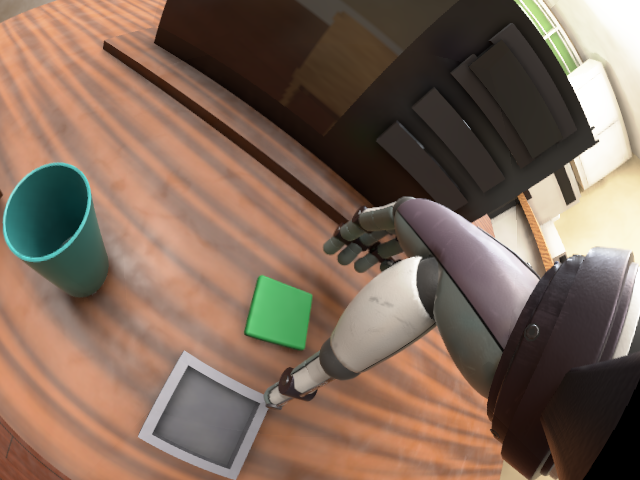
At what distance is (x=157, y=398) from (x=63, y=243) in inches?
5.55

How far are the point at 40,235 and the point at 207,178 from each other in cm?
17.6

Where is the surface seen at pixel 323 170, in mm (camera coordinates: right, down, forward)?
(5, -94, 329)

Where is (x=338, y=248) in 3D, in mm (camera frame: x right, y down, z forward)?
(16, 7, 215)

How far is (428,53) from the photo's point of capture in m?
0.191

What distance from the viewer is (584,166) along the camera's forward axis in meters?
1.569

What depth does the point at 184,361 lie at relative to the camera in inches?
5.90

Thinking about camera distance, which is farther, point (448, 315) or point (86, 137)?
point (86, 137)

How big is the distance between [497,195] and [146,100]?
47.2 cm

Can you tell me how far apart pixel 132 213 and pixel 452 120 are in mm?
333

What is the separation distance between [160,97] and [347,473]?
492 mm

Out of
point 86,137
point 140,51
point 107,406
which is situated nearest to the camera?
point 107,406

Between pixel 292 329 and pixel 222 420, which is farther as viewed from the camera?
pixel 292 329

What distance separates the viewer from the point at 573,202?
3.871 ft

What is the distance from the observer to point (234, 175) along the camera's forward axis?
264 mm

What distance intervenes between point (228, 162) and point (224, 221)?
79 mm

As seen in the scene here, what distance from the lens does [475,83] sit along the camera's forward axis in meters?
0.186

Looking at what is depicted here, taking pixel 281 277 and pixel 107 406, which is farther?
pixel 281 277

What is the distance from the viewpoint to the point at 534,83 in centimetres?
15.4

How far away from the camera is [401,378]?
0.271 m

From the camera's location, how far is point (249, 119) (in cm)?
29.2

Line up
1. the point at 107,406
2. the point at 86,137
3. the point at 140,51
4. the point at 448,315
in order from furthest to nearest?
the point at 140,51 > the point at 86,137 > the point at 107,406 > the point at 448,315

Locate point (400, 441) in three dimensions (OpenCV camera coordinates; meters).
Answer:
(0.098, 0.246, 0.225)
